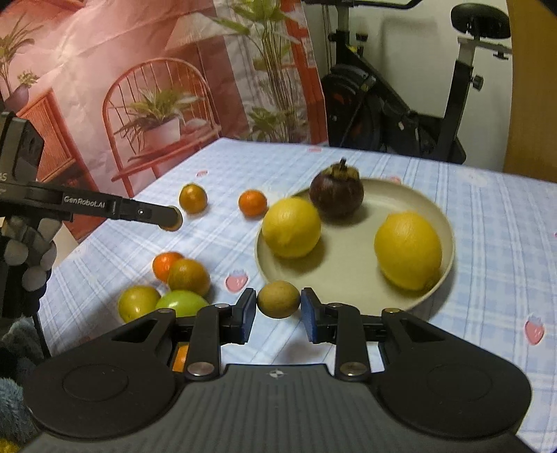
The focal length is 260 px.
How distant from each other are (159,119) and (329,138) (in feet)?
2.85

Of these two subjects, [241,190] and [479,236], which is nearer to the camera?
[479,236]

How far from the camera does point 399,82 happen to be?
3.404ft

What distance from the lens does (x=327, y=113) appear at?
1.21 metres

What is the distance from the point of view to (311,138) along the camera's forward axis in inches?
45.22

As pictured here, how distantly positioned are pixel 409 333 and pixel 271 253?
0.617 feet

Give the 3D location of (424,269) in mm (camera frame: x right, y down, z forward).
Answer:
(110, 29, 170)

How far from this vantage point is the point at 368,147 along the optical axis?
1.13 meters

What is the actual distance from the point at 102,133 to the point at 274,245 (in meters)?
0.83

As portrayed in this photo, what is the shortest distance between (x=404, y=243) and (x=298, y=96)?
1.02m

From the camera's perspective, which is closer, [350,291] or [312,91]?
[350,291]

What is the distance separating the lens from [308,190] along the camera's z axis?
1.010ft

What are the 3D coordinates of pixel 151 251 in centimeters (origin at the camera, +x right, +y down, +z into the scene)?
(-17.4, 2.9, 33.0)

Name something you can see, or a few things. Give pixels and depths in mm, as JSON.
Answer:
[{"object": "plate", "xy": [348, 275], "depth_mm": 229}]

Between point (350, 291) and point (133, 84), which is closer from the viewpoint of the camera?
point (350, 291)

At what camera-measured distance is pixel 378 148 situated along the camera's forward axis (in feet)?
3.67

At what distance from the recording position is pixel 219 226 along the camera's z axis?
33.9cm

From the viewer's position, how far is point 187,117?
2.777 ft
